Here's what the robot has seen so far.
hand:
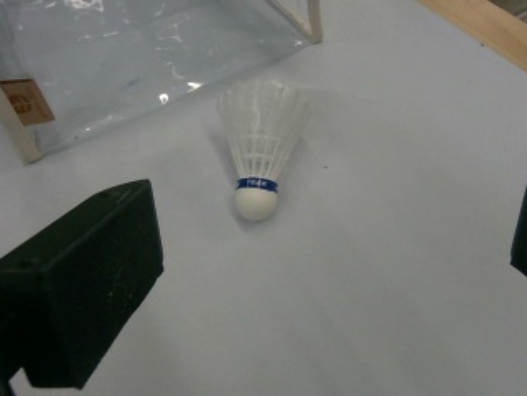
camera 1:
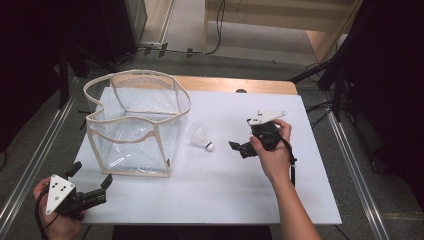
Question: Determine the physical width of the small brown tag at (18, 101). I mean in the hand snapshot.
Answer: 0.7 in

